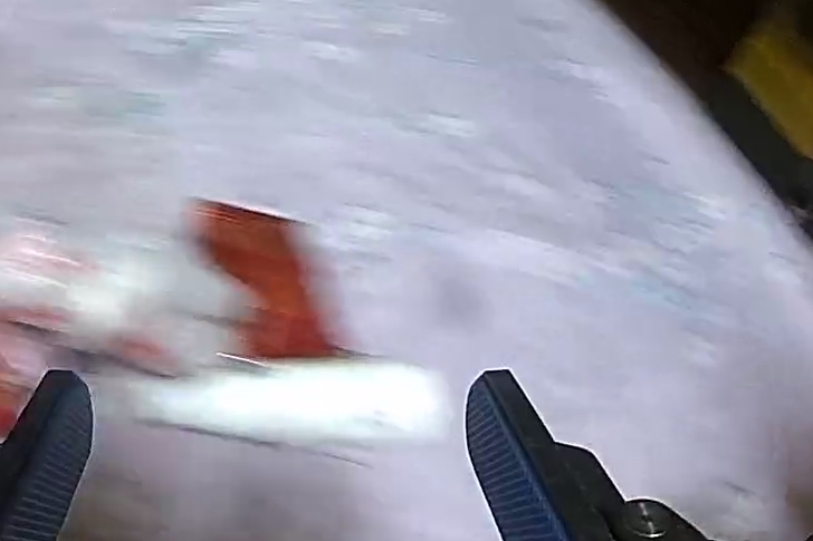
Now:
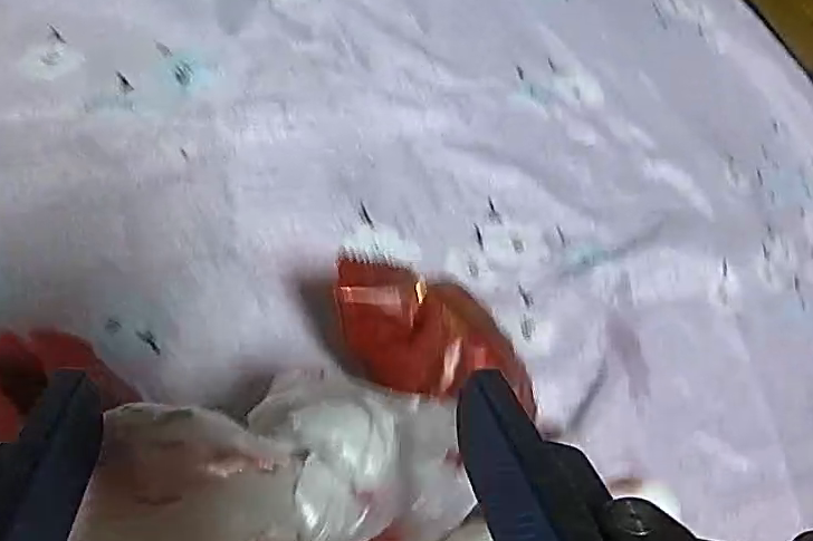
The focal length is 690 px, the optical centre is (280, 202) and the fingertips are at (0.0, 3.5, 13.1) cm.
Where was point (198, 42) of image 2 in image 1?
[163, 90]
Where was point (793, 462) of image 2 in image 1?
[620, 398]
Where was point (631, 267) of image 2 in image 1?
[468, 243]
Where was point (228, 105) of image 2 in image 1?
[179, 129]
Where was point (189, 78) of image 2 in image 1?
[153, 111]
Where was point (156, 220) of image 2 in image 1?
[123, 194]
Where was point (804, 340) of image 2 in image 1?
[642, 310]
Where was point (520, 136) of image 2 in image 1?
[398, 157]
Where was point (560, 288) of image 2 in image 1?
[407, 254]
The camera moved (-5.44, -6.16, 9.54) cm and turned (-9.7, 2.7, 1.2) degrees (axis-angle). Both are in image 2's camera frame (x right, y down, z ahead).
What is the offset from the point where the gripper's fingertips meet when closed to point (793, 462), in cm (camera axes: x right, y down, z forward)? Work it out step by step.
Same point in image 1: (620, 398)
Lens distortion: too large to triangulate
Depth ≈ 19.4 cm
Right of the camera ≈ 19.5 cm
Down from the camera ≈ 9.9 cm
From the fingertips = (right, down, depth) − fingertips = (19.5, 9.9, 19.4) − (0.0, 3.5, 13.1) = (19.5, 6.4, 6.3) cm
Is that point where the fingertips would close? no
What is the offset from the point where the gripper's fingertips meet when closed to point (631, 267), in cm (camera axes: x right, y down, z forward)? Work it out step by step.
Same point in image 1: (468, 243)
Lens distortion: too large to triangulate
Depth ≈ 23.8 cm
Right of the camera ≈ 13.4 cm
Down from the camera ≈ 2.5 cm
From the fingertips = (right, down, depth) − fingertips = (13.4, 2.5, 23.8) − (0.0, 3.5, 13.1) = (13.4, -1.0, 10.7) cm
Is that point where the fingertips would close? no
